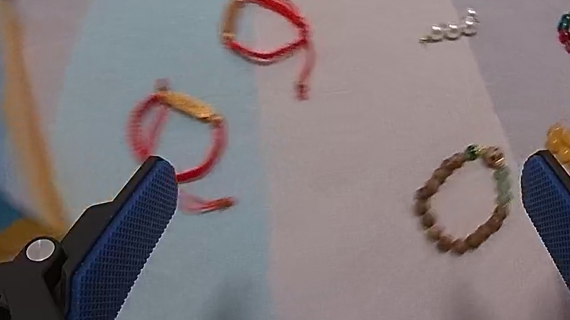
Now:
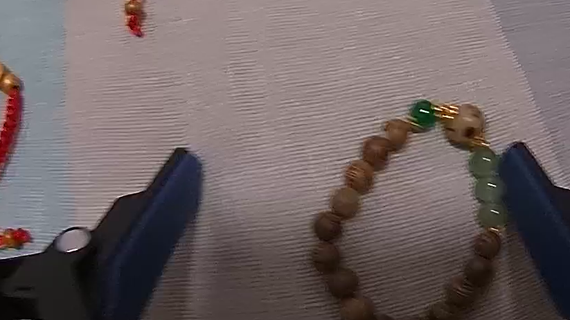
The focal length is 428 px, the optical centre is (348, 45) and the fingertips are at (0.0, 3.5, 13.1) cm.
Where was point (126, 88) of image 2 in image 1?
[301, 126]
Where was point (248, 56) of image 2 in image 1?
[369, 114]
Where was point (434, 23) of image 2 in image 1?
[463, 104]
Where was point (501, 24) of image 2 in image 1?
[497, 106]
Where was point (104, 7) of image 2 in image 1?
[280, 81]
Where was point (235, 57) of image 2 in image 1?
[363, 114]
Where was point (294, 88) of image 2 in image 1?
[396, 131]
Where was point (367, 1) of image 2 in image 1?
[428, 91]
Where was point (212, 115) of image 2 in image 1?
[354, 142]
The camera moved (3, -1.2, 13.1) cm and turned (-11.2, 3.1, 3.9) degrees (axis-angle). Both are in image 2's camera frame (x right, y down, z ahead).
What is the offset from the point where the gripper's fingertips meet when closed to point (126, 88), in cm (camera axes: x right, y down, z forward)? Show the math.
Same point in image 1: (301, 126)
Lens distortion: too large to triangulate
Depth ≈ 11.9 cm
Right of the camera ≈ -6.9 cm
Down from the camera ≈ 1.3 cm
Offset = (right, down, depth) − fingertips = (-6.9, 1.3, 11.9) − (0.0, 3.5, 13.1) = (-6.9, -2.2, -1.2) cm
Between the fingers? no
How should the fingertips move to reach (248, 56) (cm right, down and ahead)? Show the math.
Same point in image 1: (369, 114)
Lens distortion: small
Without the rotation = (369, 114) rotated by (11.2, -3.1, -3.9) degrees = (347, 29)
Parallax in x = 347 − 248 = 99 px
Pixels from centre = 347 − 348 = -1 px
Depth = (focal length × move right − pixels from centre × move ahead) ÷ parallax = (428 × 3 − (-1) × 13.1) ÷ 99 = (1284 − (-13.1)) ÷ 99 = 1297.1 ÷ 99 = 13.1 cm
Right of the camera = (x − centre x) × depth ÷ focal length = (248 − 348) × 13.1 ÷ 428 = -3.1 cm
Down from the camera = (y − centre y) × depth ÷ focal length = (56 − 45) × 13.1 ÷ 428 = 0.3 cm
Offset = (right, down, depth) − fingertips = (-3.1, 0.3, 13.1) − (0.0, 3.5, 13.1) = (-3.1, -3.2, 0.0) cm
Between the fingers? no
